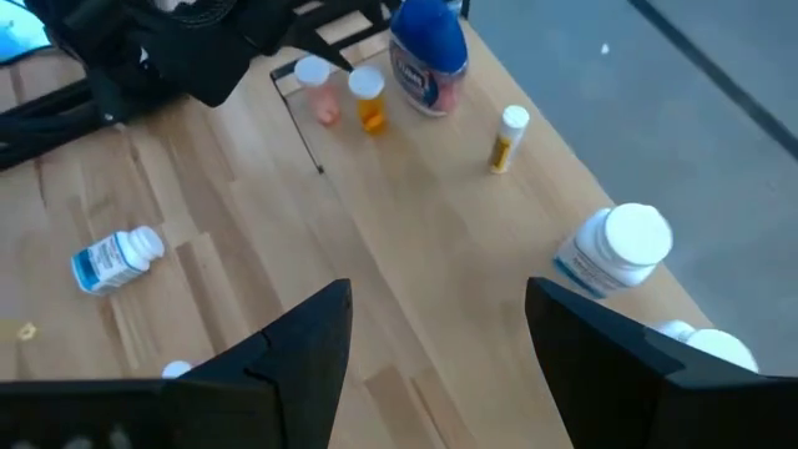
Which way the small pink bottle at (312, 69) moves to reach the white bottle at (607, 257), left or right in the image: right.
Taking the white bottle at (607, 257) as reference, the small yellow vial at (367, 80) appears on the left side in the photo.
Taking the blue-lidded jar as reference, the white bottle at (607, 257) appears on the right side in the photo.
The way the white bottle at (607, 257) must go, vertically in the frame, to land at the blue-lidded jar is up.
